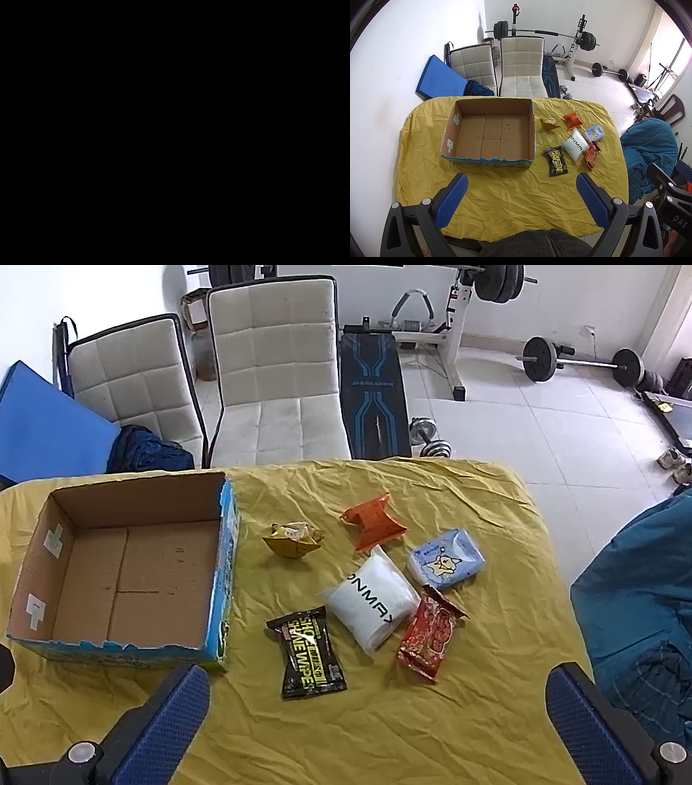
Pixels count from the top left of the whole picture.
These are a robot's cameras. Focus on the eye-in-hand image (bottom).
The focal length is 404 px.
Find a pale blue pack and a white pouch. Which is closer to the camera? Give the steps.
Pale blue pack: pixel (447, 558), depth ≈ 57.2 cm
White pouch: pixel (375, 604), depth ≈ 51.3 cm
Compare the depths: 51.3 < 57.2
Closer: white pouch
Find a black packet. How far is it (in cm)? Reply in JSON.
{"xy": [311, 652], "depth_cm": 50.9}
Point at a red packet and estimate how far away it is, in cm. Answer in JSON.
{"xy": [428, 637], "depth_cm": 50.4}
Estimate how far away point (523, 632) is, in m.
0.543
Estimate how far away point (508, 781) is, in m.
0.439
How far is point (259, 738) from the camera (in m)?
0.450
